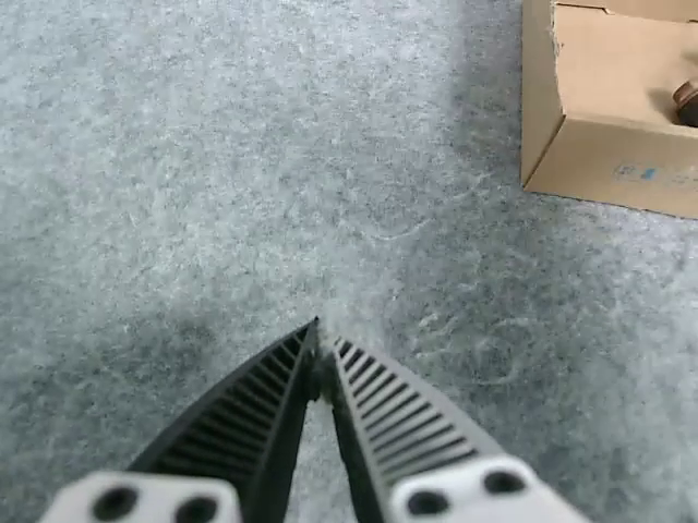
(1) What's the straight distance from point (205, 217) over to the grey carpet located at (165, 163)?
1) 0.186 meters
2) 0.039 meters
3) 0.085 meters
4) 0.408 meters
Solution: 2)
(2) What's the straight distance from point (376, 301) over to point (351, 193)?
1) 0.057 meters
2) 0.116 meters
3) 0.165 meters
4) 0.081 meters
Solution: 1)
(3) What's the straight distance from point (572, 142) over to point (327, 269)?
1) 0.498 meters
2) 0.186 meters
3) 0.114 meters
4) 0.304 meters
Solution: 3)
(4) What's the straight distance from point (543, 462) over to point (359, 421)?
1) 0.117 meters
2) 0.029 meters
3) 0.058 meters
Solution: 1)
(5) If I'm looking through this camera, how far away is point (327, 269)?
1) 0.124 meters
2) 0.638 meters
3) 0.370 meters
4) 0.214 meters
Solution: 4)
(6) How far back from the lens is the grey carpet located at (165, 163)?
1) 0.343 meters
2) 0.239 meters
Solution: 2)
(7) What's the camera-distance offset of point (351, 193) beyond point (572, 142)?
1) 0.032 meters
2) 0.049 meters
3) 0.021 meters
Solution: 1)
